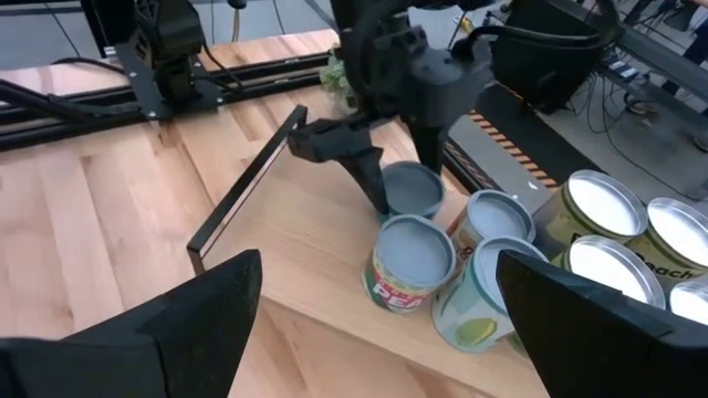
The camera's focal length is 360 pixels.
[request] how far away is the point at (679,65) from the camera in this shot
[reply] 78.7 in
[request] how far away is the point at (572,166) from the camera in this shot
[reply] 83.1 in
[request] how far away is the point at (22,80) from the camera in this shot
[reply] 22.7 in
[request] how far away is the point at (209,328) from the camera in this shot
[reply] 2.9 in
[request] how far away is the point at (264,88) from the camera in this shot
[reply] 26.1 in
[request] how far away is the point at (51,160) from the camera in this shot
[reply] 19.6 in
